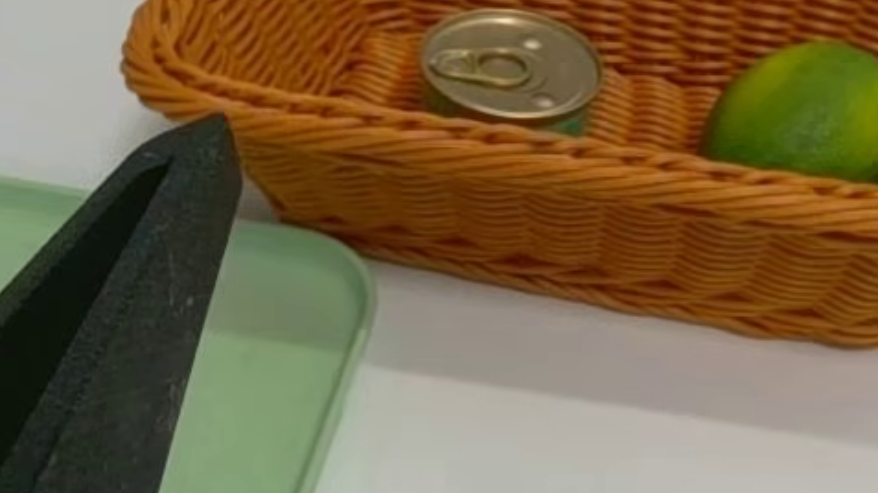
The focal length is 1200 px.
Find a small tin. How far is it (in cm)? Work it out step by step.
Location: (508, 59)
Edge pixels: (422, 53), (601, 81)
Apparent span = sqrt((601 - 422)**2 + (81 - 53)**2) = 181 px
True span ~ 6.5 cm
Distance from the camera = focal length * true span / apparent span = 1200 * 6.5 / 181 = 43.1 cm
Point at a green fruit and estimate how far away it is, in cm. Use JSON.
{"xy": [810, 114], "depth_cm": 40.0}
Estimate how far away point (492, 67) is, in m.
0.434
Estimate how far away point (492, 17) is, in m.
0.457
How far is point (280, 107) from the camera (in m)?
0.350
